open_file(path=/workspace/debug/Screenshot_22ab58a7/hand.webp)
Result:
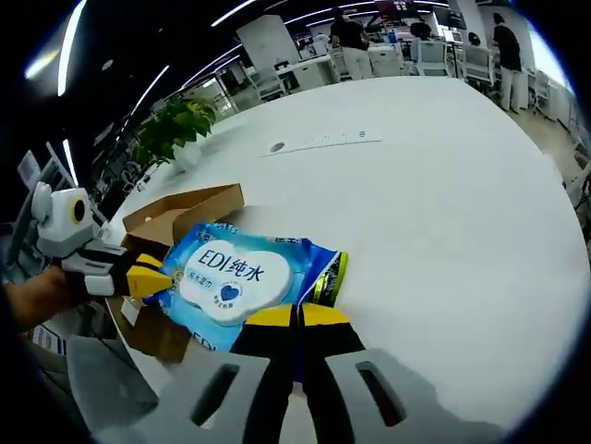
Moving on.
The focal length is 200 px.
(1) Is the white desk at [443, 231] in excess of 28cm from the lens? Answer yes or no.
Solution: No
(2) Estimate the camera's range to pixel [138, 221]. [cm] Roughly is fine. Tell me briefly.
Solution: Measured from the camera, pixel [138, 221] is 37cm away.
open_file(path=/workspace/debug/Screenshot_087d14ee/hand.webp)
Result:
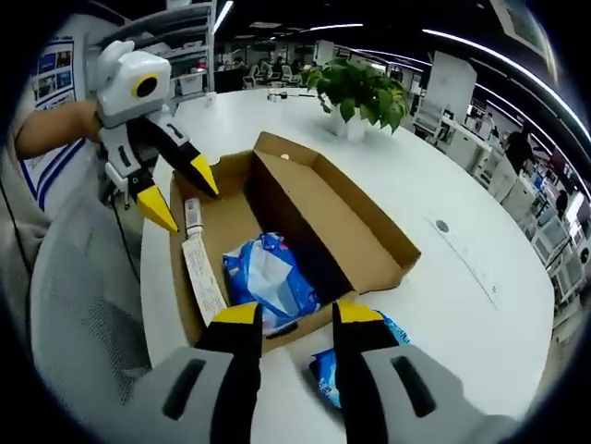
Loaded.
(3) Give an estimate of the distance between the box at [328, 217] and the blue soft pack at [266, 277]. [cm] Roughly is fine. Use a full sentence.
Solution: From the box at [328, 217] to the blue soft pack at [266, 277] it is 11cm.
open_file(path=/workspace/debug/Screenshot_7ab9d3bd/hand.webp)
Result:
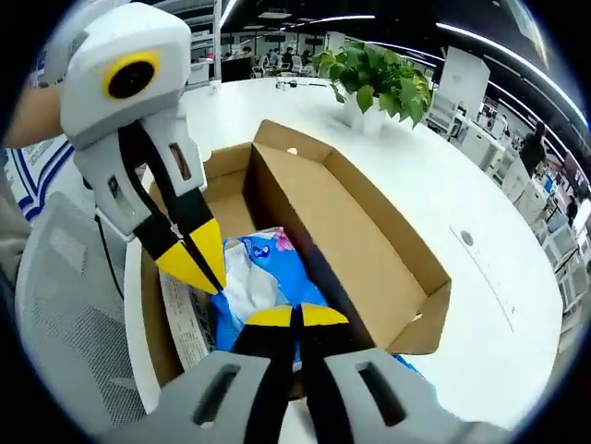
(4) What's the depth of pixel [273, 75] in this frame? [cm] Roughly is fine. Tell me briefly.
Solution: Pixel [273, 75] sits 434cm from the camera.
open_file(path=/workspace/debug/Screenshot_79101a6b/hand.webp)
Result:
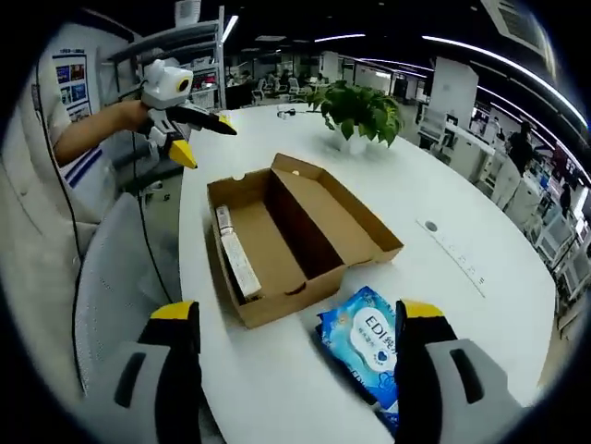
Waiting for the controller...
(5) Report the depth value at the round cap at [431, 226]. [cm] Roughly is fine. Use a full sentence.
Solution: The picture puts the round cap at [431, 226] at a depth of 43cm.
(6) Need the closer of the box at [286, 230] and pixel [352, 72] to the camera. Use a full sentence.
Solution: Looking at the box at [286, 230] and pixel [352, 72], what sits nearer the lens is the box at [286, 230].
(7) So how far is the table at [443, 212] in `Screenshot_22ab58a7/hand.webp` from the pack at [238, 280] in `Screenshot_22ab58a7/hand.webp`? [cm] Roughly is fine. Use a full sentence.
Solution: The table at [443, 212] in `Screenshot_22ab58a7/hand.webp` and the pack at [238, 280] in `Screenshot_22ab58a7/hand.webp` are 24cm apart.
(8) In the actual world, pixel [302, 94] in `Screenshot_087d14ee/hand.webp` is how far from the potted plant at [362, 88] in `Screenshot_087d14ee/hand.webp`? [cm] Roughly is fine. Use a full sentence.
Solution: The straight-line distance between pixel [302, 94] in `Screenshot_087d14ee/hand.webp` and the potted plant at [362, 88] in `Screenshot_087d14ee/hand.webp` is 92cm.
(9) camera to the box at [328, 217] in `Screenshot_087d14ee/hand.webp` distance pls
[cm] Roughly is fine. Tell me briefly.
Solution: The depth at the box at [328, 217] in `Screenshot_087d14ee/hand.webp` is 26cm.
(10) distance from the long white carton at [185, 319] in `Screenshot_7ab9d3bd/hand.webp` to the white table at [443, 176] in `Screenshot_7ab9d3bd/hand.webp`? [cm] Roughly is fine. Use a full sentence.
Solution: Going straight from the long white carton at [185, 319] in `Screenshot_7ab9d3bd/hand.webp` to the white table at [443, 176] in `Screenshot_7ab9d3bd/hand.webp` covers 63cm.
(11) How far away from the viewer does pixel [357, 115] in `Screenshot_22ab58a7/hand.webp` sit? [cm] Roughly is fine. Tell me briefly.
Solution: The range from the camera to pixel [357, 115] in `Screenshot_22ab58a7/hand.webp` is 44cm.
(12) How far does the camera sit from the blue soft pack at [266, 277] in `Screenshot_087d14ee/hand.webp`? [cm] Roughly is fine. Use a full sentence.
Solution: Looking through the camera, the blue soft pack at [266, 277] in `Screenshot_087d14ee/hand.webp` is about 19cm away.
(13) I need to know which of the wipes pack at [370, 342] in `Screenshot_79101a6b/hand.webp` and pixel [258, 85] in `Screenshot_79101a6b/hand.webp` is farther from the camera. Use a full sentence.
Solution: Comparing the wipes pack at [370, 342] in `Screenshot_79101a6b/hand.webp` with pixel [258, 85] in `Screenshot_79101a6b/hand.webp`, the object at greater depth is pixel [258, 85] in `Screenshot_79101a6b/hand.webp`.
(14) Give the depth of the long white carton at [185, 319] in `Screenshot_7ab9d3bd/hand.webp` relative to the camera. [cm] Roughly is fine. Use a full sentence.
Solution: The long white carton at [185, 319] in `Screenshot_7ab9d3bd/hand.webp` has a depth from the camera of 13cm.
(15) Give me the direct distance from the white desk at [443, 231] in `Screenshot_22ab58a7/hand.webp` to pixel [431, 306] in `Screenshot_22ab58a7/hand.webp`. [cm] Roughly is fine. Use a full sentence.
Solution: The straight-line distance between the white desk at [443, 231] in `Screenshot_22ab58a7/hand.webp` and pixel [431, 306] in `Screenshot_22ab58a7/hand.webp` is 9cm.
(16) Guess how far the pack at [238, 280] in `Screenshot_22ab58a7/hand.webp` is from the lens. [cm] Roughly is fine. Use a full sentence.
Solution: The distance between the lens and the pack at [238, 280] in `Screenshot_22ab58a7/hand.webp` is 14cm.
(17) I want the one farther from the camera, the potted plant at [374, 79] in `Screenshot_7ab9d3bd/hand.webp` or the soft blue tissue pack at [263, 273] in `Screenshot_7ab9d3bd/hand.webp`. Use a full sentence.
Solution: When the potted plant at [374, 79] in `Screenshot_7ab9d3bd/hand.webp` and the soft blue tissue pack at [263, 273] in `Screenshot_7ab9d3bd/hand.webp` are compared by camera distance, the farther is the potted plant.
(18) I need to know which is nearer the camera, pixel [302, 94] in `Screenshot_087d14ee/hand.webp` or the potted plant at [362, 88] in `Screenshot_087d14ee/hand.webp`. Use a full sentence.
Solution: Measured from the camera, the closer of pixel [302, 94] in `Screenshot_087d14ee/hand.webp` and the potted plant at [362, 88] in `Screenshot_087d14ee/hand.webp` is the potted plant at [362, 88] in `Screenshot_087d14ee/hand.webp`.
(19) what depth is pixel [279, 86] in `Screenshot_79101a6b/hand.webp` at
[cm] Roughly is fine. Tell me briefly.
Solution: The depth of pixel [279, 86] in `Screenshot_79101a6b/hand.webp` is 499cm.
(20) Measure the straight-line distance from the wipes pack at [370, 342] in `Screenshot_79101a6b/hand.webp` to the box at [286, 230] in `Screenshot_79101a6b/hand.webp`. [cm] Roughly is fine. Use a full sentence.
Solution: A straight line from the wipes pack at [370, 342] in `Screenshot_79101a6b/hand.webp` to the box at [286, 230] in `Screenshot_79101a6b/hand.webp` would be 27cm long.
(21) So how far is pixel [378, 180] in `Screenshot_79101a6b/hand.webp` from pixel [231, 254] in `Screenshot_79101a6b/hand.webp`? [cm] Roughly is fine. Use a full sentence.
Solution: The distance of pixel [378, 180] in `Screenshot_79101a6b/hand.webp` from pixel [231, 254] in `Screenshot_79101a6b/hand.webp` is about 51cm.
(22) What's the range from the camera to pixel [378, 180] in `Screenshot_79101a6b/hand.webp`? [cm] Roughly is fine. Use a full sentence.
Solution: The estimated depth of pixel [378, 180] in `Screenshot_79101a6b/hand.webp` from the camera is 59cm.
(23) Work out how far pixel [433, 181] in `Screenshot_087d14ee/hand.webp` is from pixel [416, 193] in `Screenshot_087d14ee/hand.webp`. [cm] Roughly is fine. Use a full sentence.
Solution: Pixel [416, 193] in `Screenshot_087d14ee/hand.webp` lies at a distance from pixel [433, 181] in `Screenshot_087d14ee/hand.webp` of about 15cm.
